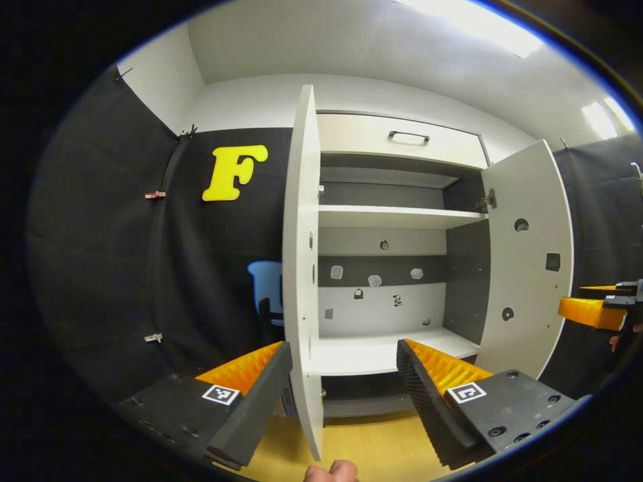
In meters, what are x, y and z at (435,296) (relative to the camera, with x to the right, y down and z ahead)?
(0.173, 0.097, 0.285)

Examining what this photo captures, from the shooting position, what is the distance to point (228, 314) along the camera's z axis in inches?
12.49

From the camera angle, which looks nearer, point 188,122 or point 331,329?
point 331,329

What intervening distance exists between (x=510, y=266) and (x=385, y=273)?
0.577 ft

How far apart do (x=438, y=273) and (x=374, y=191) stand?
17.1 cm

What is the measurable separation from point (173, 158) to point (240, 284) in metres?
0.33

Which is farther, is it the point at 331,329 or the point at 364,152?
the point at 331,329

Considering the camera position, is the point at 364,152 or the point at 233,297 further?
the point at 233,297

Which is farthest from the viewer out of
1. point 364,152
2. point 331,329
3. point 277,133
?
point 277,133

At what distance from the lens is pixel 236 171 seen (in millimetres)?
345

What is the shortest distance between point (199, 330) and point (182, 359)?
112 mm

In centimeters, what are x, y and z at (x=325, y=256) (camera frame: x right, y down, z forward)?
(0.6, 2.5, 29.6)

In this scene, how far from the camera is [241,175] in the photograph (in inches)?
13.57

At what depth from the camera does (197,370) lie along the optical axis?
0.30 meters

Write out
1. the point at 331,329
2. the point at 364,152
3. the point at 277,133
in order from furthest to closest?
1. the point at 277,133
2. the point at 331,329
3. the point at 364,152

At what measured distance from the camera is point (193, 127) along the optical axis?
353 mm

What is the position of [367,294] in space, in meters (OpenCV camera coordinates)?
(0.065, 0.088, 0.292)

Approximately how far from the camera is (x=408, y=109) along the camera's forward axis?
1.217 feet

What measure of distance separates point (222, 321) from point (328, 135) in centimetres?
35.0

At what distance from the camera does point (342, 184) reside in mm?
298

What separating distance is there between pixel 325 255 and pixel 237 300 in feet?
0.56

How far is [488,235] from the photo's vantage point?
0.18 metres

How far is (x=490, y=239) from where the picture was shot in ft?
0.57
